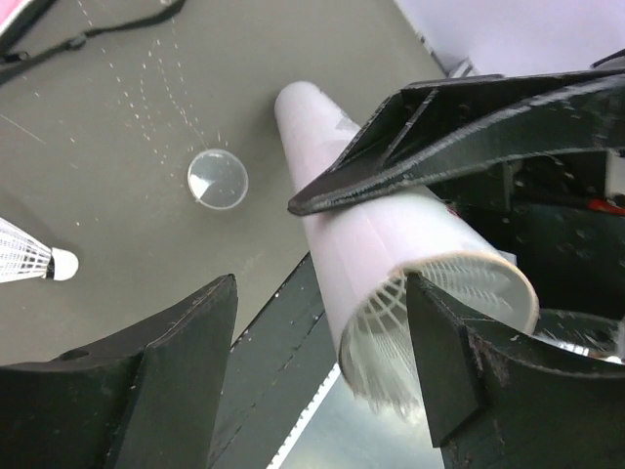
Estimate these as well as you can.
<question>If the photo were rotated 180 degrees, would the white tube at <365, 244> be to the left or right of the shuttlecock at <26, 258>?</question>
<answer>Left</answer>
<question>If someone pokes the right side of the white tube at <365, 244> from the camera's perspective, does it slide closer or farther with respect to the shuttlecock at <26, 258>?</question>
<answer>Closer</answer>
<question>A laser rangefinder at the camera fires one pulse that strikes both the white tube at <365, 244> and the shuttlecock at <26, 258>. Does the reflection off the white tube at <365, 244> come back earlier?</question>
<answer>Yes</answer>
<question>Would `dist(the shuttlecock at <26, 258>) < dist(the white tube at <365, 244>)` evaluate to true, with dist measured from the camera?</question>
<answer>No</answer>
